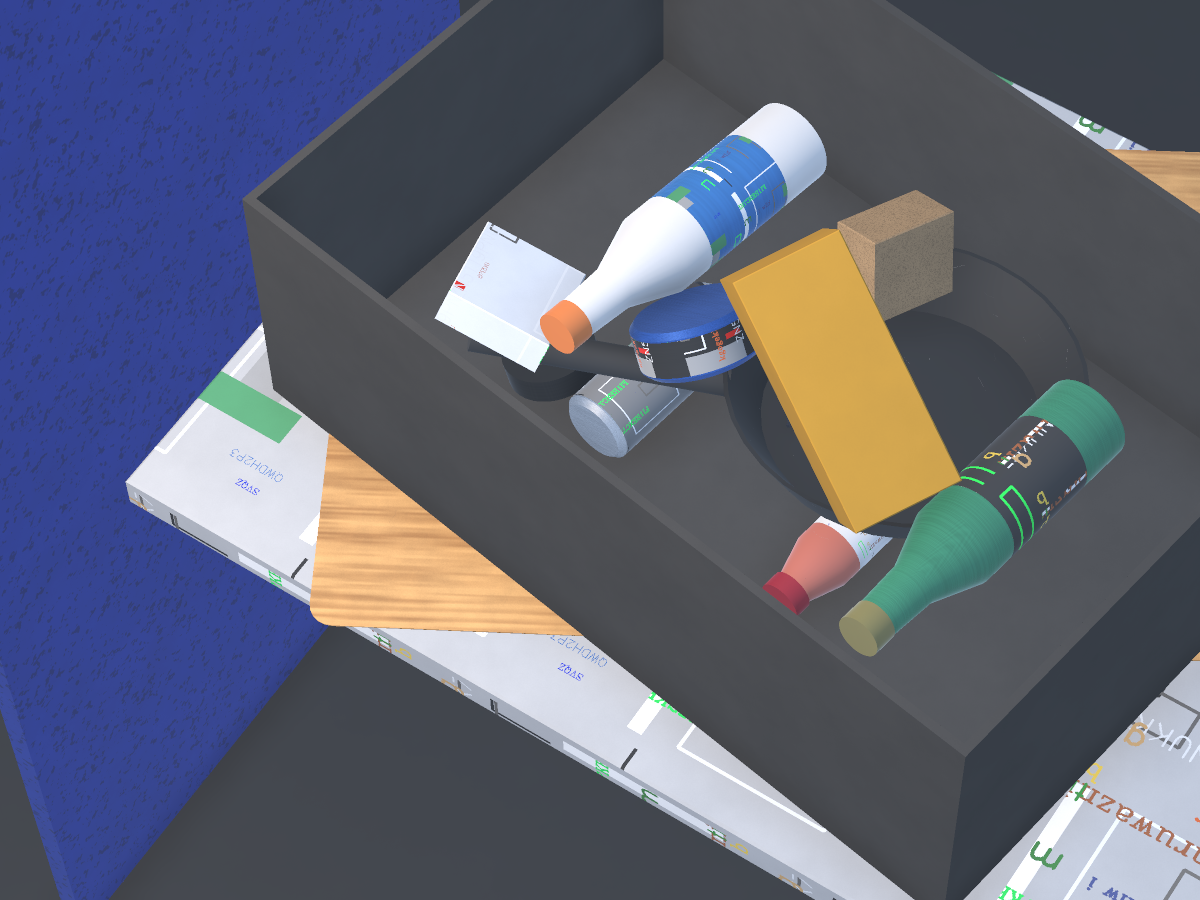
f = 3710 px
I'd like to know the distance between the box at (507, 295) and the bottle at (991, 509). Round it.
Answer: 0.3 m
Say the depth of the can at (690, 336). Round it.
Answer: 2.3 m
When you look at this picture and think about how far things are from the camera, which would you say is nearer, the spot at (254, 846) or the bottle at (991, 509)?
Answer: the bottle at (991, 509)
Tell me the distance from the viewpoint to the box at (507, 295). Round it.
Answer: 2.4 m
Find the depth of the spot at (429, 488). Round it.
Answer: 2.5 m
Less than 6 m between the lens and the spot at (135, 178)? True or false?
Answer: true
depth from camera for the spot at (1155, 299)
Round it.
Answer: 2.4 m
